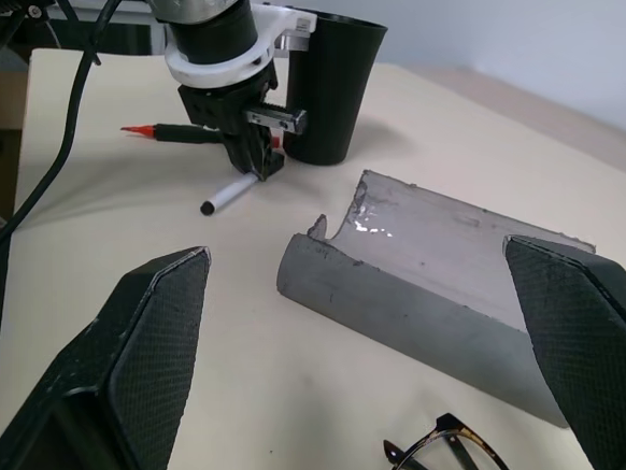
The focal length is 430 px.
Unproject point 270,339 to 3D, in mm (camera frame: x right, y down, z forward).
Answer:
(-20, 50, 208)

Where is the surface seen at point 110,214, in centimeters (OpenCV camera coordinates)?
(-12.8, -1.3, 27.1)

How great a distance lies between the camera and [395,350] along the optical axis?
0.704 ft

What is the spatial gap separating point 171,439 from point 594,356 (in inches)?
2.86

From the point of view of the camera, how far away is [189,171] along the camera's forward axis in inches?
13.04

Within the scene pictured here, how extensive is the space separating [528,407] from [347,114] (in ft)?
0.837

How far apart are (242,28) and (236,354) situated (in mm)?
185

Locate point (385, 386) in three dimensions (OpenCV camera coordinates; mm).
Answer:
(33, 69, 195)

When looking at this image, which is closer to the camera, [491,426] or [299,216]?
[491,426]

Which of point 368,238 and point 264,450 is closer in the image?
point 264,450

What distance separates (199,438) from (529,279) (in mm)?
133

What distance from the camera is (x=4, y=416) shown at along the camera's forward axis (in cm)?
15.9

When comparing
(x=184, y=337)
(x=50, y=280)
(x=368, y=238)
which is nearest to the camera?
(x=184, y=337)

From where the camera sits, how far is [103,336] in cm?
6.3

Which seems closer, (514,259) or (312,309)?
(514,259)

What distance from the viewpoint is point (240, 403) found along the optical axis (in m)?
0.177

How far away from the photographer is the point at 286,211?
0.996 feet

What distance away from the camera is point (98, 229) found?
10.12 inches

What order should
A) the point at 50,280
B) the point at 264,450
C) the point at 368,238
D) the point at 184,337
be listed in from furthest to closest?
the point at 368,238
the point at 50,280
the point at 264,450
the point at 184,337

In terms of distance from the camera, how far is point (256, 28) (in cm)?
27.1

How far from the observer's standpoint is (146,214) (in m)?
0.276

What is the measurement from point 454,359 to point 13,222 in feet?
0.842

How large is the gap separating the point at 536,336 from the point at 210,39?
23.3 centimetres
